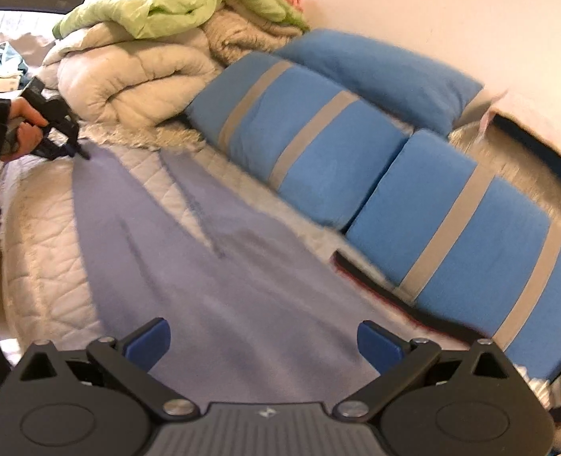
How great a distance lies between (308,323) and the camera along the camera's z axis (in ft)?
0.936

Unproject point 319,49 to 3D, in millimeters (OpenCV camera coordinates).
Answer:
(127, -561, 810)

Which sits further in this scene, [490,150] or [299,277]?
[490,150]

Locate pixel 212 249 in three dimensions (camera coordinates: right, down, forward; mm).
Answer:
(-93, 29, 402)

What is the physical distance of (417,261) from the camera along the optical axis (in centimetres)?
53.4

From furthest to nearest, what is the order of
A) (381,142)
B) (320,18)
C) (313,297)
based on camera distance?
(320,18) → (381,142) → (313,297)

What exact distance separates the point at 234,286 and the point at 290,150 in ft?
1.491

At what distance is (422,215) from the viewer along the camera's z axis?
1.790ft

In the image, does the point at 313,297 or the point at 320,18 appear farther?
the point at 320,18

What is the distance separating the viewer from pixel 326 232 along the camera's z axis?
0.633 m

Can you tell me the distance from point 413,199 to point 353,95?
1.050ft

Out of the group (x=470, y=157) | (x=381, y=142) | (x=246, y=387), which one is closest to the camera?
(x=246, y=387)

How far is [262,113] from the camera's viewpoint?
0.735 m

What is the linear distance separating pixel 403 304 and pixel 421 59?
0.699 m

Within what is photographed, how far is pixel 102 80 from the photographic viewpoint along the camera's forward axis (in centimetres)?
58.3

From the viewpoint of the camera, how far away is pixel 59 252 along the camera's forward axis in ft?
0.870

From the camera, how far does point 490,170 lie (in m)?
0.525

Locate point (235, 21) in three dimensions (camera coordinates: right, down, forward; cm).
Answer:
(-13.5, -67.7, 79.1)

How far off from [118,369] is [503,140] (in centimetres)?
81.3

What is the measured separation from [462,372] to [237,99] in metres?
0.824

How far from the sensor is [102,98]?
2.024 feet

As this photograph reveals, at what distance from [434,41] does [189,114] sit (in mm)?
868

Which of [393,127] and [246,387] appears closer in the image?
[246,387]
